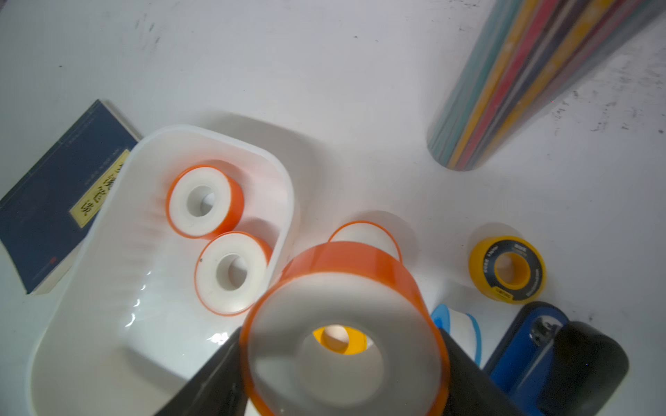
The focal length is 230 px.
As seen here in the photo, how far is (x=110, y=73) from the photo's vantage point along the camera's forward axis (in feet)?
1.03

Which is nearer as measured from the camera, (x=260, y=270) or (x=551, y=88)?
(x=551, y=88)

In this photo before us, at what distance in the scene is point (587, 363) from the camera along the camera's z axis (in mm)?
150

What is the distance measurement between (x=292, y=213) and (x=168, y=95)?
0.26 m

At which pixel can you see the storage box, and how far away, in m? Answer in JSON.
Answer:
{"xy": [108, 274], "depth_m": 0.217}

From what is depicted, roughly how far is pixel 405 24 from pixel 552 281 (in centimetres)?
30.1

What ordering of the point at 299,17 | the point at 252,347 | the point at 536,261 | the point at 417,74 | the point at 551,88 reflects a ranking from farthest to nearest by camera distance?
the point at 299,17, the point at 417,74, the point at 536,261, the point at 551,88, the point at 252,347

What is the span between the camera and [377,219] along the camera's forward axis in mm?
240

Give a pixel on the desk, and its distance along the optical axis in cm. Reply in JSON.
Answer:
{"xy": [324, 90], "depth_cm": 27.6}

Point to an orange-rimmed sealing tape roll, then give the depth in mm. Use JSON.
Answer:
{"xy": [342, 284], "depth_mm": 75}

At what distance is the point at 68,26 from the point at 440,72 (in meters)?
0.53

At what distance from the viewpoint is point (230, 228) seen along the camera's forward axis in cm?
24.3

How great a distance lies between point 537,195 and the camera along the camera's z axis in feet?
0.75

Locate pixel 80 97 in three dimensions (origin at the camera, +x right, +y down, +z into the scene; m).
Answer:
(-0.342, -0.136, 0.312)

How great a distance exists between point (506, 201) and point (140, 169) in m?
0.35

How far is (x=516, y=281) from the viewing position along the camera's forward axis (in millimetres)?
206

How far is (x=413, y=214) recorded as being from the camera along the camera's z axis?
23.7 cm

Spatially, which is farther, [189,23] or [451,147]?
[189,23]

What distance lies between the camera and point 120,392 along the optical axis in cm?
21.1

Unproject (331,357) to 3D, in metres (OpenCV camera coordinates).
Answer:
(-0.001, 0.058, 0.097)
